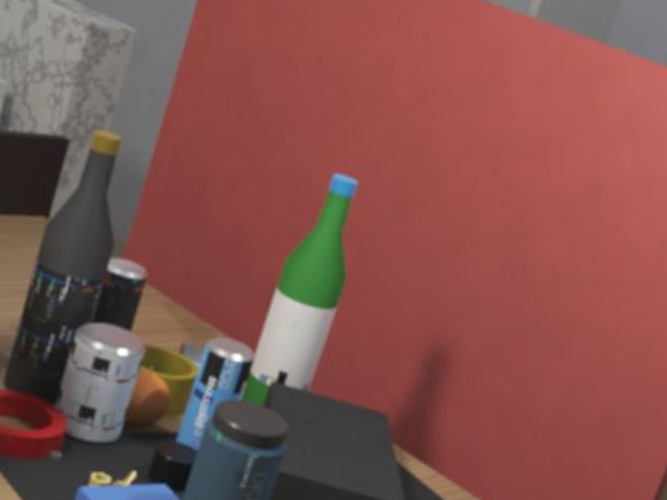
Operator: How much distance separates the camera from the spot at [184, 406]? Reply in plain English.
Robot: About 159 cm.
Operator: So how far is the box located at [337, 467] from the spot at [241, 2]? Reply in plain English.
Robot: approx 96 cm
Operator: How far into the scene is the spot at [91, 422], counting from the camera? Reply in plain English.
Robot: Approximately 143 cm.
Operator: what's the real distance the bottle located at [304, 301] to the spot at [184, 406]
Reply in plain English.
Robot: 19 cm or so.
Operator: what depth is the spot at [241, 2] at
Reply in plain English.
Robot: About 218 cm.
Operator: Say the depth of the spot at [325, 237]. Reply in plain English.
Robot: It's roughly 163 cm from the lens.
